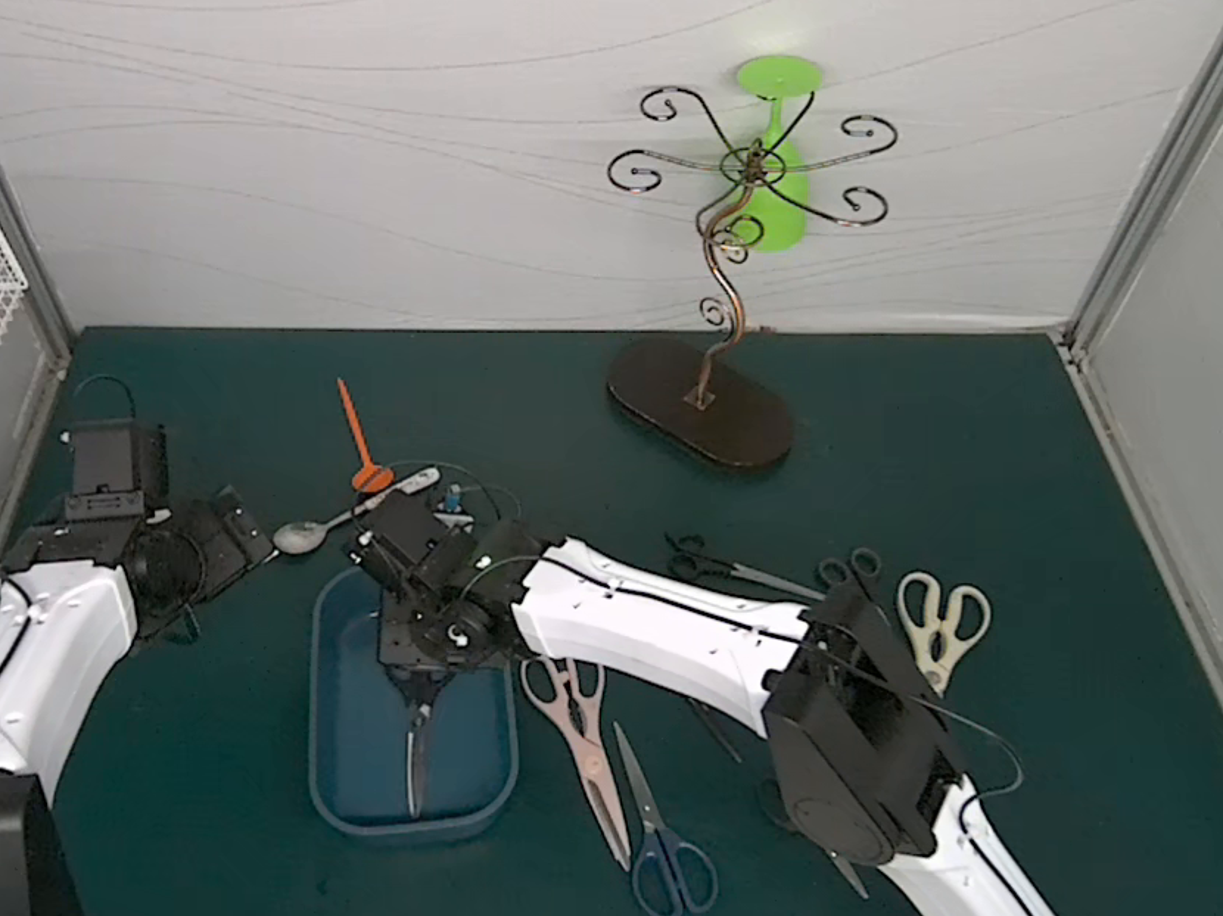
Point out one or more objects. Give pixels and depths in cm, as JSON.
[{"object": "blue handled scissors", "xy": [674, 874], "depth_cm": 84.9}, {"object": "black metal tree stand", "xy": [718, 407], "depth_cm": 115.1}]
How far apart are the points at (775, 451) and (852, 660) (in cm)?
52.9
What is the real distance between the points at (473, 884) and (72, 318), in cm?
79.5
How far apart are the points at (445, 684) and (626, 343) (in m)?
0.461
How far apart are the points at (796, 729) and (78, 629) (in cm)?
37.4
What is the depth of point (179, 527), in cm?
81.3
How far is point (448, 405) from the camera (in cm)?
117.8
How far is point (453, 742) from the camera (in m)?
0.916
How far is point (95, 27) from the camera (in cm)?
97.4
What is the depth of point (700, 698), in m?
0.624
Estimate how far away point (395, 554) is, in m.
0.737
